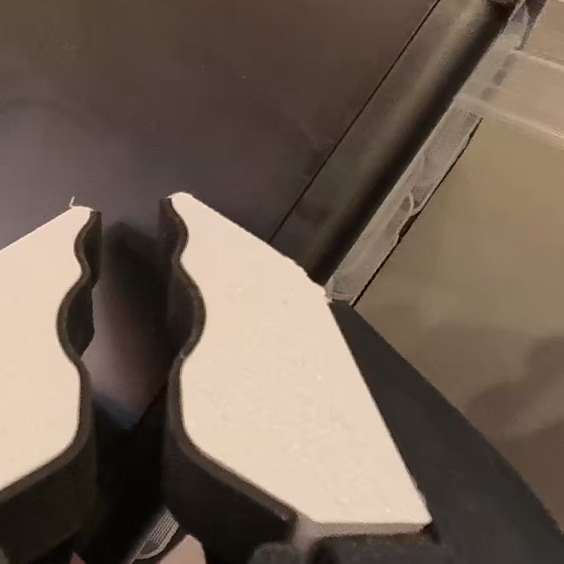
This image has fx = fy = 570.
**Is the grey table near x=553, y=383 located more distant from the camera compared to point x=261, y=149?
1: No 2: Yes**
2

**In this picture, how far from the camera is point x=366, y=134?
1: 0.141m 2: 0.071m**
1

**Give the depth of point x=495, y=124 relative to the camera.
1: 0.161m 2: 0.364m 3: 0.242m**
2

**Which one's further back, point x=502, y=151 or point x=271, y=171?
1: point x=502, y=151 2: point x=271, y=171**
1

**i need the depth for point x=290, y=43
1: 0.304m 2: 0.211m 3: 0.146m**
3

